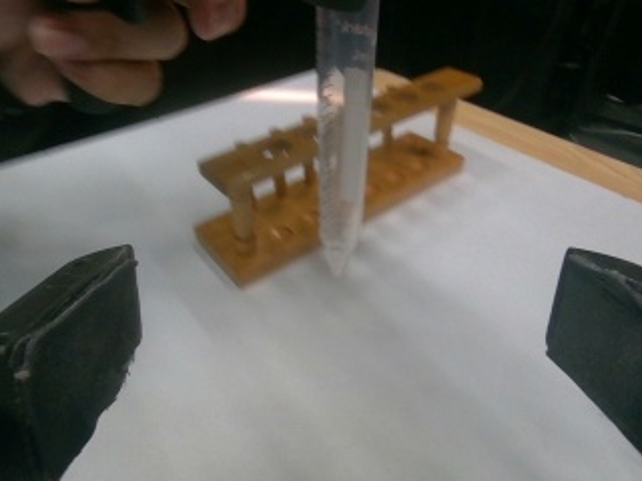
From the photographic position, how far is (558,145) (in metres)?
0.489

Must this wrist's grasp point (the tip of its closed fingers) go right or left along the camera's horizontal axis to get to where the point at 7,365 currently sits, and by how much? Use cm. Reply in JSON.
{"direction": "left", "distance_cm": 4.3}

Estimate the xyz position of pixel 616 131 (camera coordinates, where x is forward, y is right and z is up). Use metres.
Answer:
(1.760, 1.156, 0.429)

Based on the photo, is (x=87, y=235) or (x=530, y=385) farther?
(x=87, y=235)

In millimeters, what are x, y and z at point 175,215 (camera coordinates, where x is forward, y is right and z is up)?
(361, -123, 21)

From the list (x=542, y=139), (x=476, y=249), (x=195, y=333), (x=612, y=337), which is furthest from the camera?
(x=542, y=139)

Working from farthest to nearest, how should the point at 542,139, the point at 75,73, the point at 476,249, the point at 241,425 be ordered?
1. the point at 542,139
2. the point at 476,249
3. the point at 241,425
4. the point at 75,73

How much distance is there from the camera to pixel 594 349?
3.19 inches

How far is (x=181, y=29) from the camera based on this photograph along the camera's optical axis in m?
0.167

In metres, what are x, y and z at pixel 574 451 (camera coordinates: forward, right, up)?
(0.217, 0.123, -0.103)

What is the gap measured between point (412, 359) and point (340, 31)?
19.4 cm

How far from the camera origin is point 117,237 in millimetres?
340

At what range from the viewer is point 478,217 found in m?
0.358

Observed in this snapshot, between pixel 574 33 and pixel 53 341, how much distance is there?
176.8cm

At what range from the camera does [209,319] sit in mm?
278

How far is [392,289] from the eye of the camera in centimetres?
29.9

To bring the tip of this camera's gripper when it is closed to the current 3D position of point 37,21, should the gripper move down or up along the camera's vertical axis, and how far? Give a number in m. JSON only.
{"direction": "up", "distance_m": 0.081}

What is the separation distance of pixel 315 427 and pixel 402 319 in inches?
3.52

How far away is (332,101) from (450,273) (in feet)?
0.688

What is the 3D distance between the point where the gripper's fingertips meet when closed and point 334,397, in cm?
14.9

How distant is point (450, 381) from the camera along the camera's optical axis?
24.6cm

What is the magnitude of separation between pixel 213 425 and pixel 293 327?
76 mm

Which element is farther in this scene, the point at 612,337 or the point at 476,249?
the point at 476,249

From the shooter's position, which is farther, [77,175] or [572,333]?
[77,175]

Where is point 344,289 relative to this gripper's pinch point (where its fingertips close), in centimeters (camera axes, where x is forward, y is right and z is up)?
(18.6, 1.2, -2.7)

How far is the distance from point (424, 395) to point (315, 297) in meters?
0.092

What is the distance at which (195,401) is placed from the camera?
0.235 meters
